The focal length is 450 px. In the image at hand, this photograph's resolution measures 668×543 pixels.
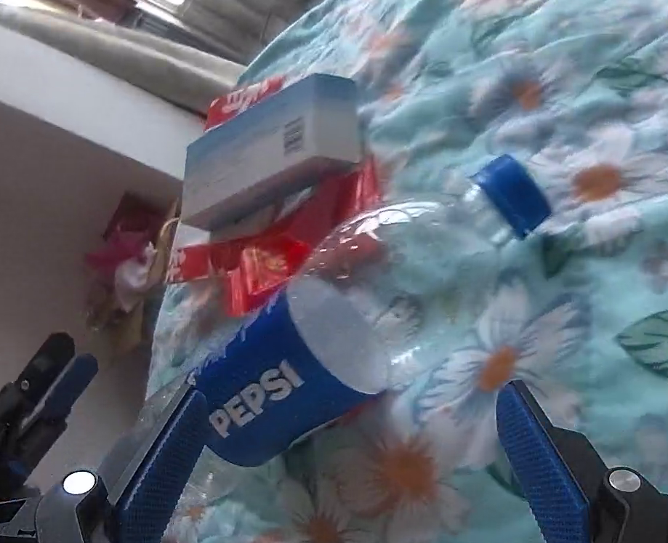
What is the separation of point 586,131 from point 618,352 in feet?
0.35

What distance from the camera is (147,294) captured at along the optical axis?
3.937 feet

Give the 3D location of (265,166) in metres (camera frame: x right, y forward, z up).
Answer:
(-0.045, 0.283, 0.068)

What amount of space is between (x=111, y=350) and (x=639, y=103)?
1.58 meters

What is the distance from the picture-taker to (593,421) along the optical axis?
0.14 meters

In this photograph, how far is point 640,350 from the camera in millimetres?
135

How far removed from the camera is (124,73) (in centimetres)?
122.0

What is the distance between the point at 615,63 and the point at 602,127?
4.0 cm

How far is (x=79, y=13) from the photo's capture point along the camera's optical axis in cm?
139.2

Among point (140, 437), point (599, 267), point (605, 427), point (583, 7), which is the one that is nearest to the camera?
point (140, 437)

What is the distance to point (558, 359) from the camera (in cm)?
15.9

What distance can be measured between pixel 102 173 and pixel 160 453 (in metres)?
1.31

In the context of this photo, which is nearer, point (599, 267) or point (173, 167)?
point (599, 267)

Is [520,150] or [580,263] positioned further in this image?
[520,150]

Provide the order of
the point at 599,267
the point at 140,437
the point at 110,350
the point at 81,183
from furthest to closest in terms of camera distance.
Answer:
the point at 110,350, the point at 81,183, the point at 599,267, the point at 140,437

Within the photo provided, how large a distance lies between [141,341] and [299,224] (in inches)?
44.49

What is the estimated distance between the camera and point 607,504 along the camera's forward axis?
6.5cm

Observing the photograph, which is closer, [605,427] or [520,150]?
[605,427]

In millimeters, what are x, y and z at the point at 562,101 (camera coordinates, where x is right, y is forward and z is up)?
(115, 194, 87)

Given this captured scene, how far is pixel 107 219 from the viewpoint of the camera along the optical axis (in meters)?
1.32

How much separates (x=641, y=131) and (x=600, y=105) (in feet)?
0.09

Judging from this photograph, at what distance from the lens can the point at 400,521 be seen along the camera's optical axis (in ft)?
0.61

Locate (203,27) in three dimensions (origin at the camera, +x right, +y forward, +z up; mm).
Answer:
(-754, 2183, 1381)
